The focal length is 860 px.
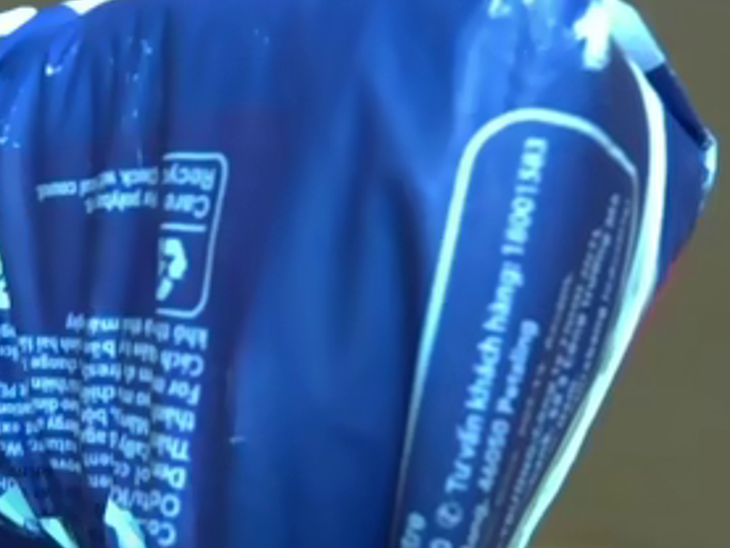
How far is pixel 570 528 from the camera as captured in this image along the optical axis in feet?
1.866

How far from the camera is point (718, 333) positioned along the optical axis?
445 mm

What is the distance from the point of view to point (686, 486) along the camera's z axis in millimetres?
539

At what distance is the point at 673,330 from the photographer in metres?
0.443
